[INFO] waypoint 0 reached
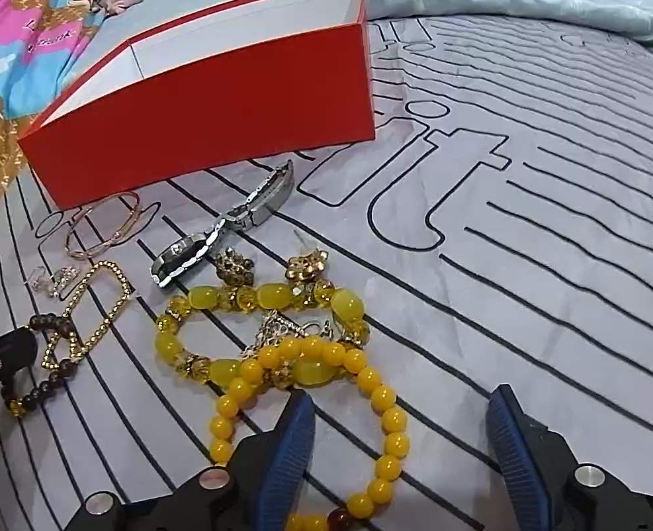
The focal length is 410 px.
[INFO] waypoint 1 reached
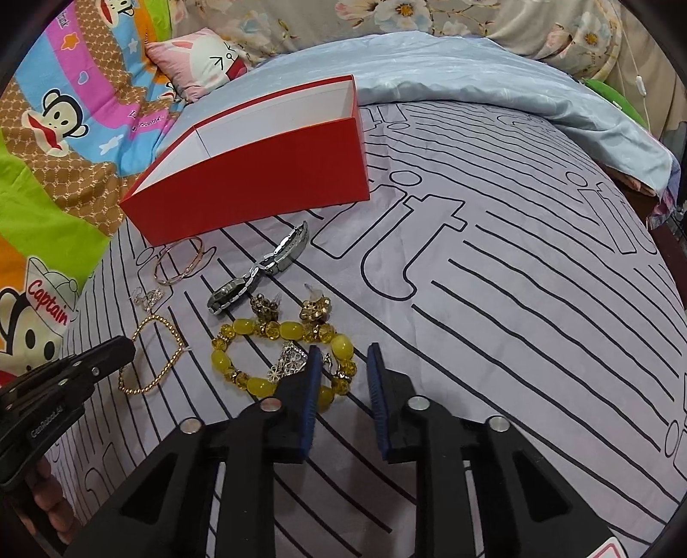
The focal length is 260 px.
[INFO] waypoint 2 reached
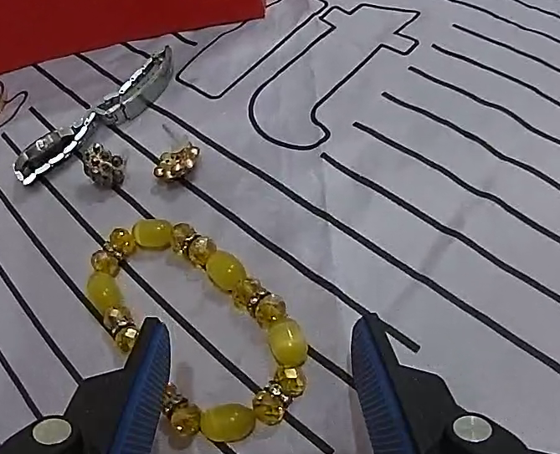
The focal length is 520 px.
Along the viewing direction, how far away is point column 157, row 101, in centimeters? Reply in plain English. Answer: Point column 157, row 101 has a depth from the camera of 21.4 cm.
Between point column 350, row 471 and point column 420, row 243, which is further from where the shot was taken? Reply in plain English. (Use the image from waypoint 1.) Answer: Looking at point column 420, row 243 and point column 350, row 471, the one further back is point column 420, row 243.
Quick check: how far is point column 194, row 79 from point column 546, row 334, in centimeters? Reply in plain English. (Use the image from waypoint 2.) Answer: A string stretched from point column 194, row 79 to point column 546, row 334 would measure 17.0 cm.
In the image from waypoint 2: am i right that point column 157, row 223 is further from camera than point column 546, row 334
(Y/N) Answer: Y
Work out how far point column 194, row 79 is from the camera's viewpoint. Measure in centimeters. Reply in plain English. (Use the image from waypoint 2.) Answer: In camera coordinates, point column 194, row 79 has a depth of 21.7 cm.
